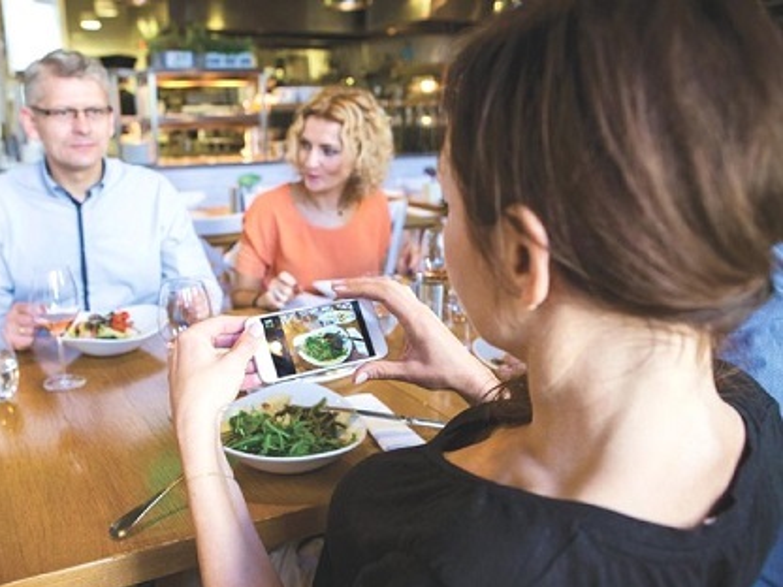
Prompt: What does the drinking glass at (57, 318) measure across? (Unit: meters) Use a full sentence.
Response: From the image, the width of the drinking glass at (57, 318) is estimated at 0.075 m.

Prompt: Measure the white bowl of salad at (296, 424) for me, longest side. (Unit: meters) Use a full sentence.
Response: The longest visible dimension of the white bowl of salad at (296, 424) is 0.199 m.

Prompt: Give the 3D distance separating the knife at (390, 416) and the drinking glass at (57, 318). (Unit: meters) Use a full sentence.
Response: The distance of the knife at (390, 416) from the drinking glass at (57, 318) is about 0.643 m.

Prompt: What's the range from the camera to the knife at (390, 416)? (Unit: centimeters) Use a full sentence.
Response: The camera sees the knife at (390, 416) at a depth of 139.6 cm.

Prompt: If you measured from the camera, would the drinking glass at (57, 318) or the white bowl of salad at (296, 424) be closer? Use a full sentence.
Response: Out of the drinking glass at (57, 318) and the white bowl of salad at (296, 424), closest to the camera is the white bowl of salad.

